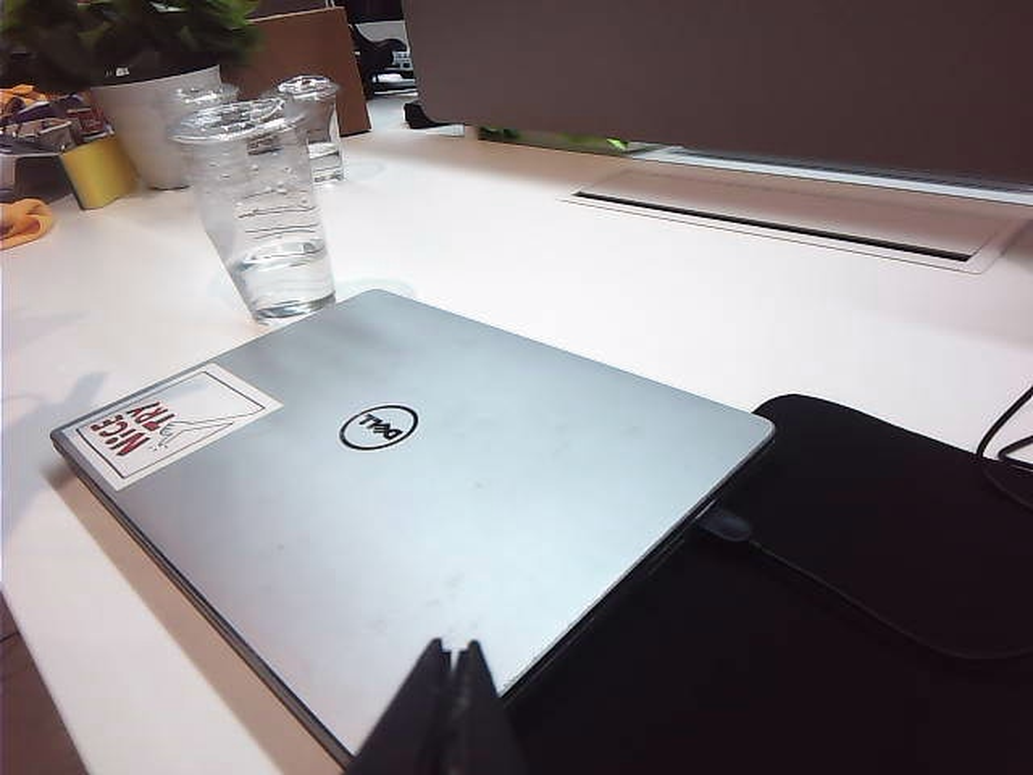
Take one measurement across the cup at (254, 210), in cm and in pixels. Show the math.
Real size: about 7.9 cm
Edges: (203, 223), (313, 196)
Size in the image = sqrt((313 - 203)^2 + (223 - 196)^2) = 113 px
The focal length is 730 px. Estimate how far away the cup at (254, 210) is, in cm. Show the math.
Depth = focal length * real size / size in the image = 730 * 7.9 / 113 = 51.0 cm
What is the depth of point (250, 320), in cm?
56.8
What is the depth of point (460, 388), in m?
0.400
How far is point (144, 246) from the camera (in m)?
0.764
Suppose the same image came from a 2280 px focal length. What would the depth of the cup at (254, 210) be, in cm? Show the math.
Depth = focal length * real size / size in the image = 2280 * 7.9 / 113 = 159.4 cm
